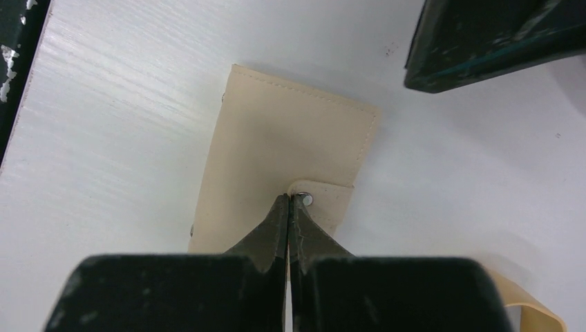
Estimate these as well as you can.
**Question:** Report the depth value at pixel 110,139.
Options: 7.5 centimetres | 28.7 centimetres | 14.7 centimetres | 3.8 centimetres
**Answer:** 14.7 centimetres

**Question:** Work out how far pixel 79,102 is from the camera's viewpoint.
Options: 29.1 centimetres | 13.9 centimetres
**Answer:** 13.9 centimetres

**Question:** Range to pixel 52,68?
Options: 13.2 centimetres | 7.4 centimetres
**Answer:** 13.2 centimetres

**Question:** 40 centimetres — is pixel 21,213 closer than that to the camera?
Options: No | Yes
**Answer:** Yes

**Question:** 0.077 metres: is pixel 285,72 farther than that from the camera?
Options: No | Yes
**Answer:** Yes

